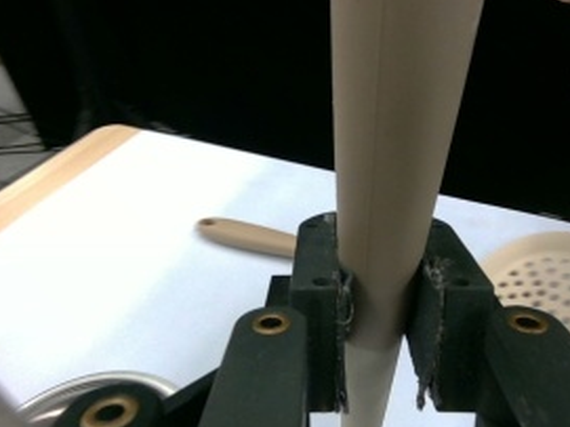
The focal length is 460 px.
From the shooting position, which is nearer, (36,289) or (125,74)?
(36,289)

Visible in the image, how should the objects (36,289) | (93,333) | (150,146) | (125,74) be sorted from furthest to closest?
(125,74)
(150,146)
(36,289)
(93,333)

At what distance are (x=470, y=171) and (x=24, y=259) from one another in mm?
1049

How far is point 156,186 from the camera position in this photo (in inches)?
18.96

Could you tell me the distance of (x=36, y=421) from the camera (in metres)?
0.291

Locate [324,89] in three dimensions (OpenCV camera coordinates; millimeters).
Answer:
(110, -333, 1224)

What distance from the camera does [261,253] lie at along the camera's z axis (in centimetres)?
39.5

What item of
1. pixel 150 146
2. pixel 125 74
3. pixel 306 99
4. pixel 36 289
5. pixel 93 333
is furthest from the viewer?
pixel 125 74

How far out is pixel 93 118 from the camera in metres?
1.510

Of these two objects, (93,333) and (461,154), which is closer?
(93,333)

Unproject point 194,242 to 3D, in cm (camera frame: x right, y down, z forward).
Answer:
(-7.8, 2.6, 41.2)

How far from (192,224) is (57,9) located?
1.166m

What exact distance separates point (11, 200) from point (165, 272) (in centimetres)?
23.9

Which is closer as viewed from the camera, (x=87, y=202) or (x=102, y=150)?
(x=87, y=202)

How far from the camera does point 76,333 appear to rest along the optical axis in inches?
13.64

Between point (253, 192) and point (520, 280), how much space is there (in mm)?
259

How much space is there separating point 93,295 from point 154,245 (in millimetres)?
65

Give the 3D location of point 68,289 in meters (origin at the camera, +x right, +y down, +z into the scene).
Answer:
(-0.171, 0.060, 0.381)

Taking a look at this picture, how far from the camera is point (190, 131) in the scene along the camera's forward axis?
1.572 meters

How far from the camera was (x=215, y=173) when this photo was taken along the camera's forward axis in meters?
0.493

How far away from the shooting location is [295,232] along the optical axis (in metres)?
0.412

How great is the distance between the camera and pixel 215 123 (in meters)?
1.494

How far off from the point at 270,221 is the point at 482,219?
0.638 feet
